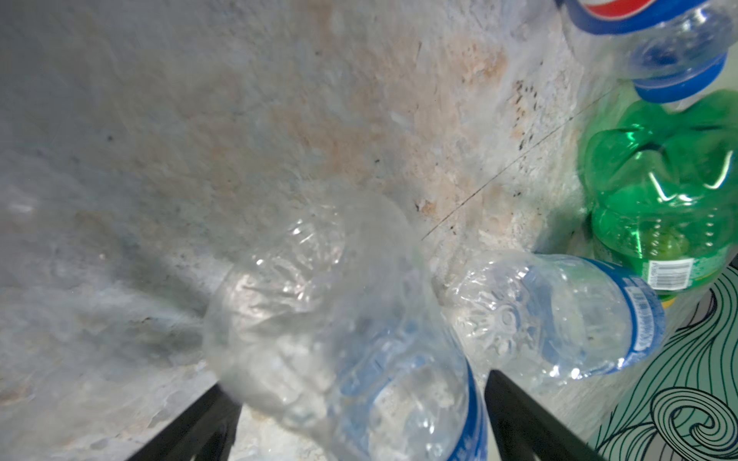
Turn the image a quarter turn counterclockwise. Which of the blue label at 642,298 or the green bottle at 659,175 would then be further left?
the green bottle
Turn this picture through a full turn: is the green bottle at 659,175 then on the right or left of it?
right
